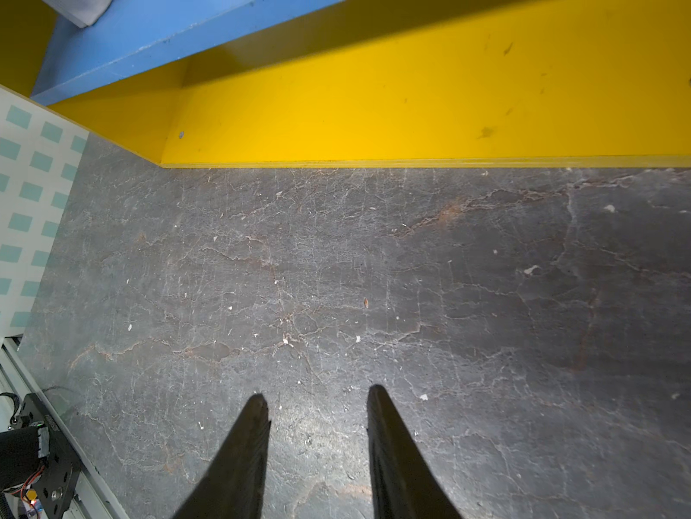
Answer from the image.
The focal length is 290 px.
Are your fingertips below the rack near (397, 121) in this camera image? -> Yes.
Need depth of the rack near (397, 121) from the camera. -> I'd say 218 mm.
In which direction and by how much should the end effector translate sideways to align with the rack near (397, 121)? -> About 63 mm right.
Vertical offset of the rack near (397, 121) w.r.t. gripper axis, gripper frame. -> It's 72 mm up.
